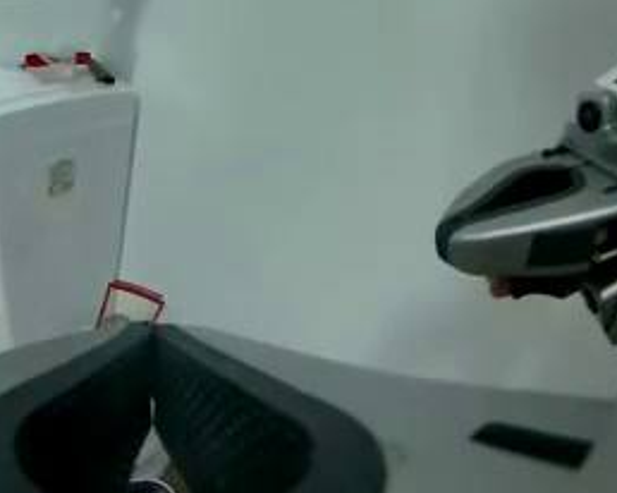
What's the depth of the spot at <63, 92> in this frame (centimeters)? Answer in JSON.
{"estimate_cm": 39}
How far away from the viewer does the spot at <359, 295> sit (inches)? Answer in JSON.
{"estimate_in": 22}
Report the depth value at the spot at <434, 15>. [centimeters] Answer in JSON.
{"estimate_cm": 38}
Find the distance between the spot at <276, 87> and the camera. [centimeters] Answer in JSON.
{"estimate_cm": 46}
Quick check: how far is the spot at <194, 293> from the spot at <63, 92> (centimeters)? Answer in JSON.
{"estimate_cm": 44}
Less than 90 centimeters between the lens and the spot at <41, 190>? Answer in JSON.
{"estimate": true}
